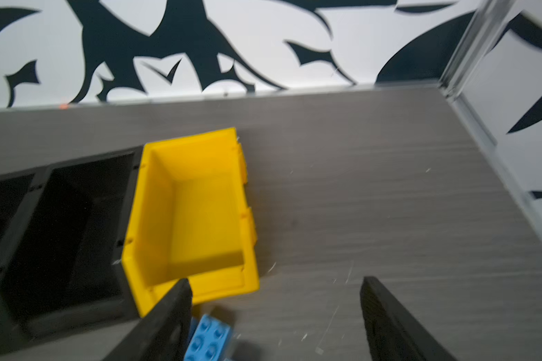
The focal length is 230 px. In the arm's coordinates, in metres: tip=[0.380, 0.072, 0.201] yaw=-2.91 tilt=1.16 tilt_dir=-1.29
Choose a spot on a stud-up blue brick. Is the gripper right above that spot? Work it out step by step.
Stud-up blue brick: pixel (211, 337)
Going straight down, the gripper lands at: (297, 332)
Offset right in the picture ≈ -0.084 m
Offset up in the picture ≈ -0.004 m
Picture right, in the arm's axes = (cos(yaw), sin(yaw)) = (cos(-2.91), sin(-2.91)) = (-0.973, -0.230)
Picture up, in the arm's axes = (-sin(yaw), cos(yaw)) = (0.230, -0.973)
Move = offset right · picture right + offset up · picture up = -0.084 · (-0.973, -0.230) + (-0.004) · (0.230, -0.973) = (0.081, 0.023) m
Goal = tip + move = (0.380, 0.072) + (0.081, 0.023) = (0.461, 0.095) m
Distance to move = √(0.081² + 0.023²) = 0.084 m
Lined up (within 0.02 m)? 0.084 ≥ 0.02, so no
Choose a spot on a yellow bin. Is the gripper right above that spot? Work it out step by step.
Yellow bin: pixel (190, 238)
Going straight down, the gripper lands at: (297, 332)
Offset right in the picture ≈ -0.130 m
Offset up in the picture ≈ 0.094 m
Picture right, in the arm's axes = (cos(yaw), sin(yaw)) = (cos(-2.91), sin(-2.91)) = (-0.973, -0.230)
Picture up, in the arm's axes = (-sin(yaw), cos(yaw)) = (0.230, -0.973)
Move = offset right · picture right + offset up · picture up = -0.130 · (-0.973, -0.230) + 0.094 · (0.230, -0.973) = (0.148, -0.062) m
Goal = tip + move = (0.380, 0.072) + (0.148, -0.062) = (0.528, 0.010) m
Distance to move = √(0.148² + (-0.062)²) = 0.160 m
Lined up (within 0.02 m)? 0.160 ≥ 0.02, so no
